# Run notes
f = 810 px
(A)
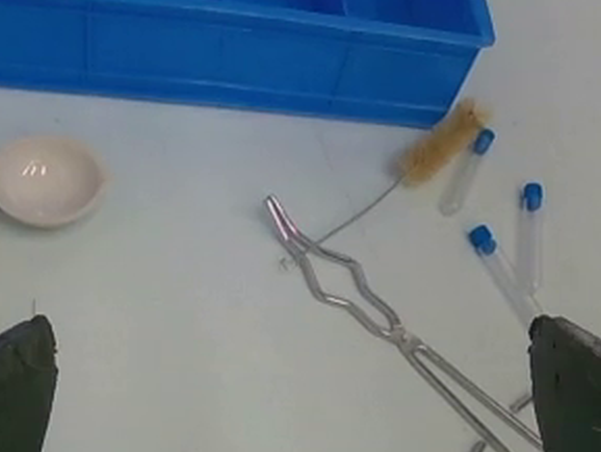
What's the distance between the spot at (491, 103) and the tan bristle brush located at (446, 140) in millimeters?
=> About 70 mm.
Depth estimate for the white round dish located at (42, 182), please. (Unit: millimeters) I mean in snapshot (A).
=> About 477 mm.
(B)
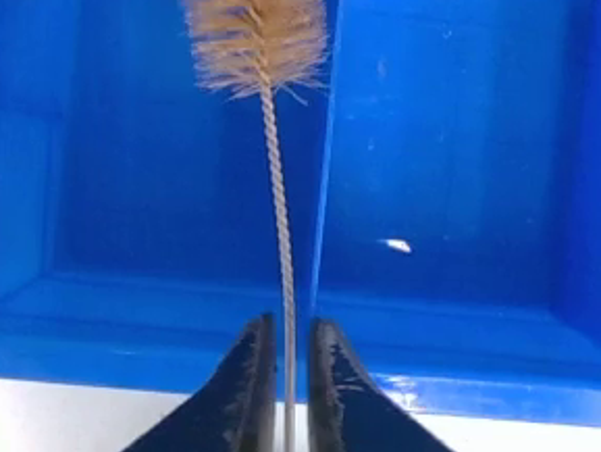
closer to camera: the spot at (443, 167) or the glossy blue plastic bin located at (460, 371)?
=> The glossy blue plastic bin located at (460, 371).
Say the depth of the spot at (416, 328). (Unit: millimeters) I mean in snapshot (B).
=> About 227 mm.
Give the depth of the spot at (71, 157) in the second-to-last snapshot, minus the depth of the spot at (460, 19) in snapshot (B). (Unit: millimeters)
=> 233 mm.
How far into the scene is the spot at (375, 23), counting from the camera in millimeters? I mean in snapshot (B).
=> About 255 mm.
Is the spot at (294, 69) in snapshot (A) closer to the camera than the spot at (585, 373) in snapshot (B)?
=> No.
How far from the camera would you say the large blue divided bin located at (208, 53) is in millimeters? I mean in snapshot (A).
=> About 510 mm.
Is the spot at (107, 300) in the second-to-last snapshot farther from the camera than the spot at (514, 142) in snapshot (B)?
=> Yes.
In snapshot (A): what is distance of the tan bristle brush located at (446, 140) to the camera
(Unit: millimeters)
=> About 569 mm.
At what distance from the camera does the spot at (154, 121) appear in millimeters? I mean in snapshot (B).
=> About 258 mm.
